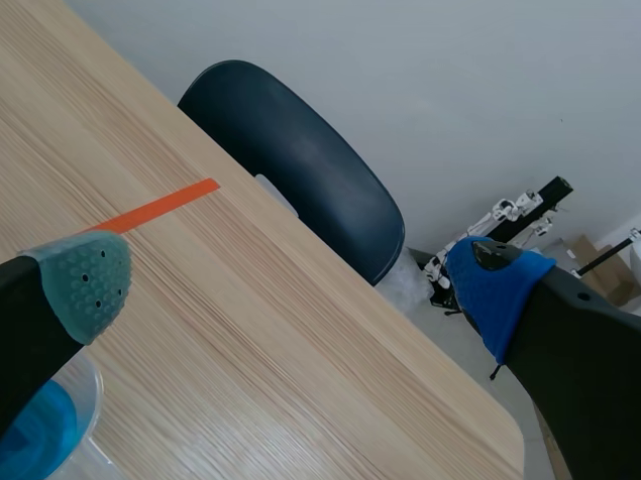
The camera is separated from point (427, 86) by 122.8 centimeters.
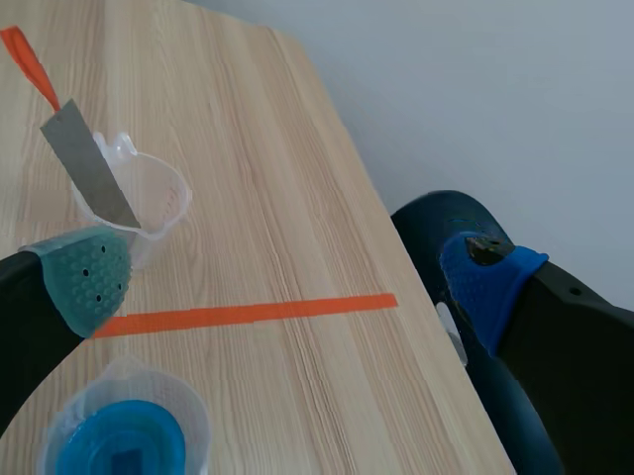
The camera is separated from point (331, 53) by 89.9 centimeters.
